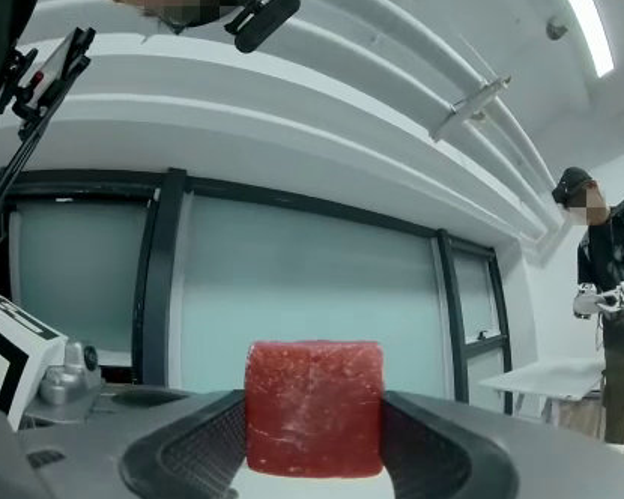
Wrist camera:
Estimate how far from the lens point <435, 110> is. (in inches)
34.4
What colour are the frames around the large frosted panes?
The frames are dark grey, close to black.
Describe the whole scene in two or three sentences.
A gripper holds a red, block-shaped object between its two dark jaws in the foreground. Behind it is a wall of frosted panes in dark frames, with pale pipes or beams running along the ceiling above. A person in a dark cap and dark clothes stands at the right, near a white table.
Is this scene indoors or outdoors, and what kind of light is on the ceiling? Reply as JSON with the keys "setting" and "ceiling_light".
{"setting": "indoors", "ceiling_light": "a long, bright white strip light"}
